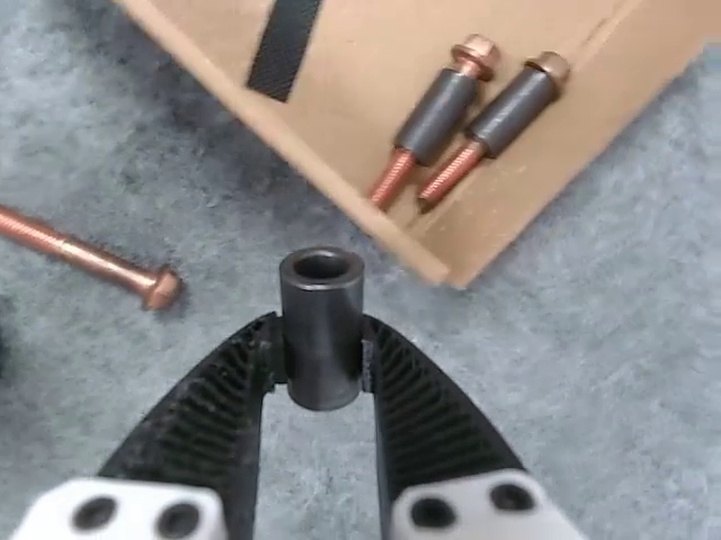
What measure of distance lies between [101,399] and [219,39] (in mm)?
153

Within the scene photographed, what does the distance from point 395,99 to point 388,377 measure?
129mm

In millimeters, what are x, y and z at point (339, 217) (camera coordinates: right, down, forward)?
(-5, -19, 211)

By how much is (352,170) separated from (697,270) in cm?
17.5

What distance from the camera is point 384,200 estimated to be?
7.90 inches

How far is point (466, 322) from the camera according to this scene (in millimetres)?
231

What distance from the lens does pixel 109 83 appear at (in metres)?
0.189

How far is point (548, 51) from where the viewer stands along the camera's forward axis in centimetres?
20.8

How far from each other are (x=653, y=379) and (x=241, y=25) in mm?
248

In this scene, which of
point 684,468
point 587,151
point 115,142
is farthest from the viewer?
point 684,468

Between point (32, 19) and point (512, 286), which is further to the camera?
point (512, 286)

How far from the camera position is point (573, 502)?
0.262 meters

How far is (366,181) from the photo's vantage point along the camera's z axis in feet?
0.682

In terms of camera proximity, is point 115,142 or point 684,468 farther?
point 684,468

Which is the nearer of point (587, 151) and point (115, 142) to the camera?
point (587, 151)

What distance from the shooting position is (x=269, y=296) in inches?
8.47

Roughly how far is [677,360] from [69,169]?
0.943 ft

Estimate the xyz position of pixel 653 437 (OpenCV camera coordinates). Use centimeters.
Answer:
(15.4, 8.9, 26.2)

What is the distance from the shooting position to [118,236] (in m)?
0.203

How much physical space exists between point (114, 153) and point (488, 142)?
0.466 ft

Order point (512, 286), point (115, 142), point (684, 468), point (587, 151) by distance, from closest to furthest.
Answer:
1. point (587, 151)
2. point (115, 142)
3. point (512, 286)
4. point (684, 468)

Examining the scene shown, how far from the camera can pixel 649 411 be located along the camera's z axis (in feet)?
0.847

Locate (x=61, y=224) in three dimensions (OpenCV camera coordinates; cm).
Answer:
(-11.3, -1.5, 19.9)
